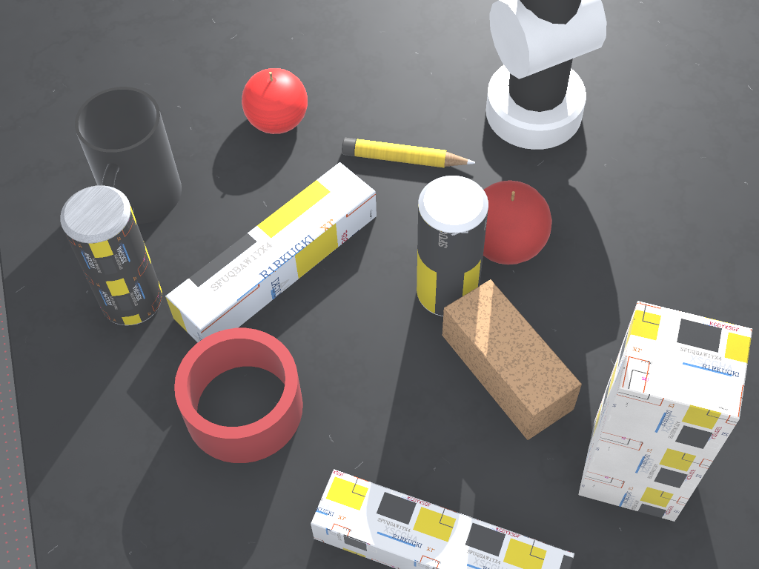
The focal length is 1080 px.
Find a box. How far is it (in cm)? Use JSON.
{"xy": [510, 359], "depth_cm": 83.8}
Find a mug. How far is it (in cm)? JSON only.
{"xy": [134, 164], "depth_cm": 90.1}
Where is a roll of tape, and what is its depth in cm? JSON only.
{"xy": [224, 358], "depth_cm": 87.5}
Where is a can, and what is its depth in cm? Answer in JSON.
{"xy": [450, 241], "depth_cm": 81.2}
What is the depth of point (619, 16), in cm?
109.3
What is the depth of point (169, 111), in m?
1.039
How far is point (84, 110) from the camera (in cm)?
91.2
